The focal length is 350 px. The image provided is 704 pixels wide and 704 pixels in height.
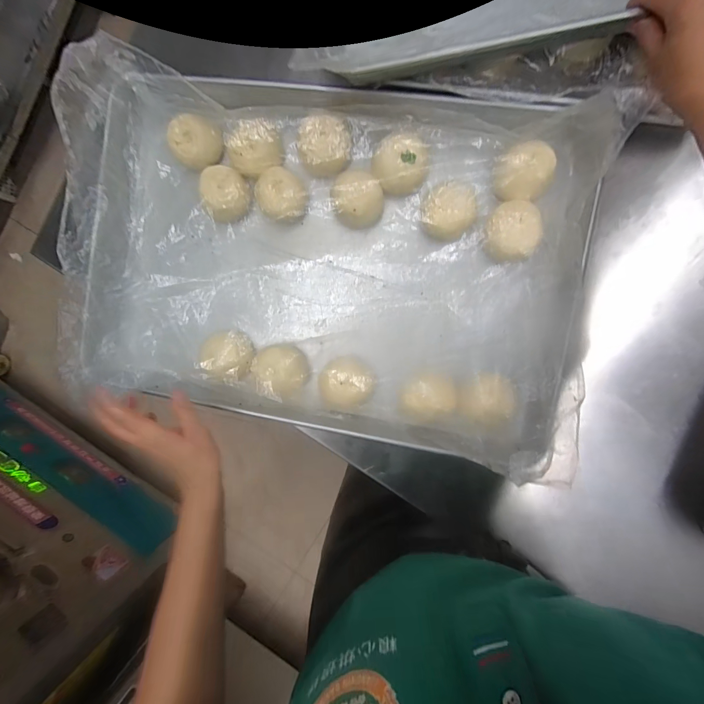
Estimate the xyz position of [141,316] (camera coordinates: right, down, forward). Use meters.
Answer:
(-0.296, -0.049, 0.494)

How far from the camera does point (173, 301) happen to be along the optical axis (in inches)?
19.06

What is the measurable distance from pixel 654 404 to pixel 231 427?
130.5 cm

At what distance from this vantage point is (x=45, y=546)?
975 mm

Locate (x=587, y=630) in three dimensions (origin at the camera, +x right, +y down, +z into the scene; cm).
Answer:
(13.2, 15.6, 19.7)

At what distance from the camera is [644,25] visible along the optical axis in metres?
0.331

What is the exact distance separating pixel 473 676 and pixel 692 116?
0.437m

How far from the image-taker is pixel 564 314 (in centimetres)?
39.2

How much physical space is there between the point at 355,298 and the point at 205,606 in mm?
376

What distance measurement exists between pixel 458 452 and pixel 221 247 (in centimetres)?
40.3

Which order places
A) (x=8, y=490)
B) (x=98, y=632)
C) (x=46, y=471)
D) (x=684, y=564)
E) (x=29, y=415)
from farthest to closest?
(x=29, y=415), (x=46, y=471), (x=8, y=490), (x=98, y=632), (x=684, y=564)

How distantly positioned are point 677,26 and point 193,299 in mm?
563

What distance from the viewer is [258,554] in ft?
4.872

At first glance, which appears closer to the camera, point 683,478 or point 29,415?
point 683,478

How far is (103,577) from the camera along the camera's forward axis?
99.6 cm

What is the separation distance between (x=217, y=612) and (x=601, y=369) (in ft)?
1.746

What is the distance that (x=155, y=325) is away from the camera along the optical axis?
0.491 m

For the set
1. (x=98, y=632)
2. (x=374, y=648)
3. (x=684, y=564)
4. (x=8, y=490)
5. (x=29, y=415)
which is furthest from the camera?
(x=29, y=415)

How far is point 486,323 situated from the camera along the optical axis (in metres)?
0.429

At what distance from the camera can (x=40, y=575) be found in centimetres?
91.3

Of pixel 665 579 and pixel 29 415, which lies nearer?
pixel 665 579

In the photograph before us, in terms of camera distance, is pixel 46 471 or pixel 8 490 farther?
pixel 46 471

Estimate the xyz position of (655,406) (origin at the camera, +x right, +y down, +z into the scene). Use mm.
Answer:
(371, 67, 427)
